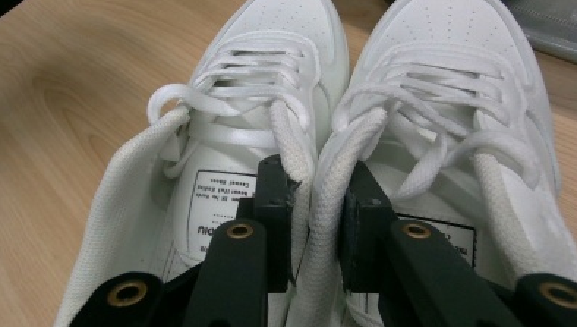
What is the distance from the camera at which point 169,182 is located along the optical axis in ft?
0.381

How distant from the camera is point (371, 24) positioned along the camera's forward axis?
258 millimetres

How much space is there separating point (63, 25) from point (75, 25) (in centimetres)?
1.6

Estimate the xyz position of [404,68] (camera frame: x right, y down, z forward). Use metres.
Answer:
(0.051, -0.042, 0.141)

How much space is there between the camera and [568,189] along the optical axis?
0.175m

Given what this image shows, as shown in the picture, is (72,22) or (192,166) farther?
(72,22)

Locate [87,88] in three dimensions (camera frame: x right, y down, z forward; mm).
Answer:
(-183, -68, 285)

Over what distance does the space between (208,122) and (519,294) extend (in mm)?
107

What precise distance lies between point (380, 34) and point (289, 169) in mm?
114

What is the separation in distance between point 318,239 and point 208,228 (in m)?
0.042

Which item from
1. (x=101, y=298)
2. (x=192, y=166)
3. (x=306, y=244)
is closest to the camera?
(x=101, y=298)

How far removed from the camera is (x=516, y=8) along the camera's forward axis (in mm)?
232

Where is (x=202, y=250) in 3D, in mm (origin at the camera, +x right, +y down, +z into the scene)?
(-29, 30, 109)

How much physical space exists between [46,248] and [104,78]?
154 millimetres

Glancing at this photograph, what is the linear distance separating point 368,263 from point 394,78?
3.39 inches

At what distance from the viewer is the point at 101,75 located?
0.289 metres

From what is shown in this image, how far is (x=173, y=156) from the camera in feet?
0.367

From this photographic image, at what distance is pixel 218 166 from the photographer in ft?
0.375

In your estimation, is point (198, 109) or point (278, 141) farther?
point (198, 109)

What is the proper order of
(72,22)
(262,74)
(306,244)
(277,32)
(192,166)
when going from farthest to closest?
(72,22)
(277,32)
(262,74)
(192,166)
(306,244)

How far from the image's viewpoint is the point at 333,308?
92 mm

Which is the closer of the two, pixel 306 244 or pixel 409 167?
pixel 306 244

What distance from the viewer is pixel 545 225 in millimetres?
82
